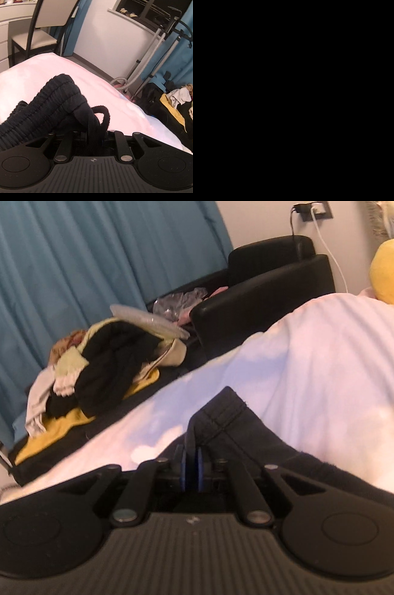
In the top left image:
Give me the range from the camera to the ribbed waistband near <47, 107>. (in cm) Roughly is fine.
Around 10 centimetres.
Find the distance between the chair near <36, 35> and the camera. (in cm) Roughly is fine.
Around 81 centimetres.
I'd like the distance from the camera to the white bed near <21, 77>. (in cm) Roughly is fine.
Around 20 centimetres.
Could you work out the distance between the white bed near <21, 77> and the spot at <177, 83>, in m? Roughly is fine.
Around 1.32 metres.
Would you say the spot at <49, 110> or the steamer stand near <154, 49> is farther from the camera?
The steamer stand near <154, 49>.
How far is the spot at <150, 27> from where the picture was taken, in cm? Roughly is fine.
Around 95 centimetres.
